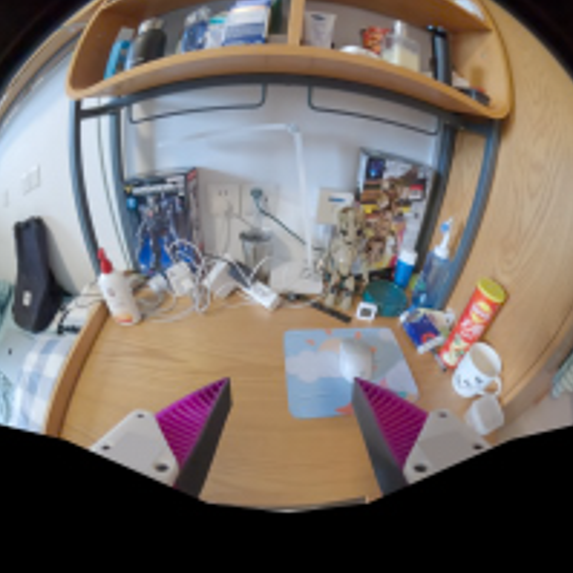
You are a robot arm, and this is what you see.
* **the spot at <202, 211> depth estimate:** 64.1 cm
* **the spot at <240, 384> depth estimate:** 44.1 cm
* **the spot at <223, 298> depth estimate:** 63.1 cm
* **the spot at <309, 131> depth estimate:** 52.5 cm
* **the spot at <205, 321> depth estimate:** 56.6 cm
